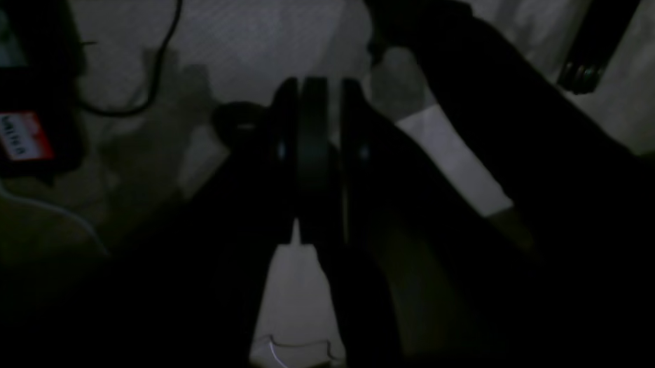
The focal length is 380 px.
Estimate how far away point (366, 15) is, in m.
0.460
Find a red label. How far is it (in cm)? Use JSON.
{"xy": [20, 138], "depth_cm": 38.1}
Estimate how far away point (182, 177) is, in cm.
50.1
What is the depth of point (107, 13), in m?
0.375
